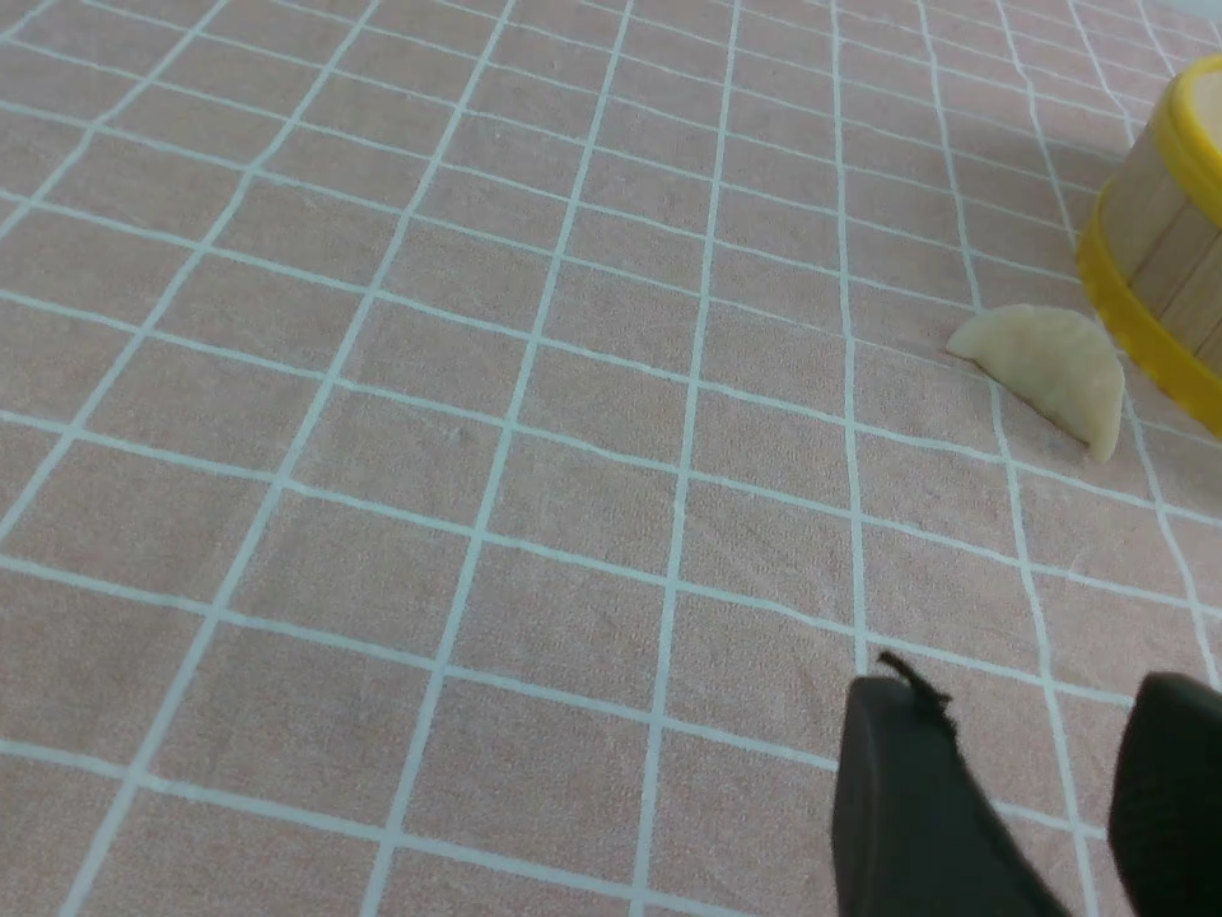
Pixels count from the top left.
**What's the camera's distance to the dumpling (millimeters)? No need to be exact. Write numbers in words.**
three hundred seventy-eight millimetres

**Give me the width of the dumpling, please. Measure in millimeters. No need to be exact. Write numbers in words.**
fifty-five millimetres

